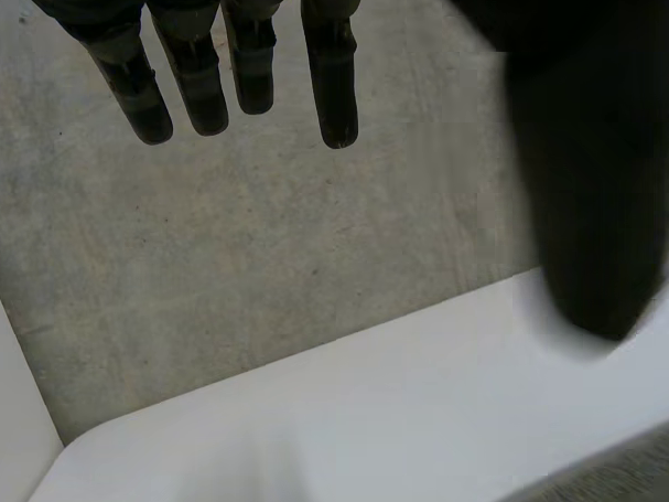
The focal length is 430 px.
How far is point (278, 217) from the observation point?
0.56 metres

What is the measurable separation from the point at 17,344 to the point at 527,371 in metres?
0.55

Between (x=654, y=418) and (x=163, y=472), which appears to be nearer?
(x=654, y=418)

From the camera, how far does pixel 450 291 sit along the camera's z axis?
0.63m

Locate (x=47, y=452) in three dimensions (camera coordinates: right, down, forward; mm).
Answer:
(-317, 223, 477)

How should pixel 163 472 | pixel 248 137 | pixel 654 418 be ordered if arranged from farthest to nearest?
pixel 248 137
pixel 163 472
pixel 654 418

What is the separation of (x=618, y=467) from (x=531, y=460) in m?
0.06

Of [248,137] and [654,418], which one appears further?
[248,137]

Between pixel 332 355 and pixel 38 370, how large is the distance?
1.162 feet

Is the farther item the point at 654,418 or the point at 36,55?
the point at 36,55

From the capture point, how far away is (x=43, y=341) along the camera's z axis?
1.687 ft

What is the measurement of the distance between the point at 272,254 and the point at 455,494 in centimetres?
35.8

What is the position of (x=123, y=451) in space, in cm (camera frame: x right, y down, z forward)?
(-22.2, 21.2, 45.5)

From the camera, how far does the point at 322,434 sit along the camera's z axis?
39.6 cm

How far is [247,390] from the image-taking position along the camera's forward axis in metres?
0.52

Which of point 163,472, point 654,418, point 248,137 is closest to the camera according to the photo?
point 654,418

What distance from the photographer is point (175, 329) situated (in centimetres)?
54.7

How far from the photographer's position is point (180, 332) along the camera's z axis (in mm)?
549

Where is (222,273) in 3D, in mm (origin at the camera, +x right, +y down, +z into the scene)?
(-143, 28, 552)

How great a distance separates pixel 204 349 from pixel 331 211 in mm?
243

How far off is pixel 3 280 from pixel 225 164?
28.6 centimetres

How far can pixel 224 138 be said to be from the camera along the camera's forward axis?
0.53 metres

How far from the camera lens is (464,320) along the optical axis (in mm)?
548
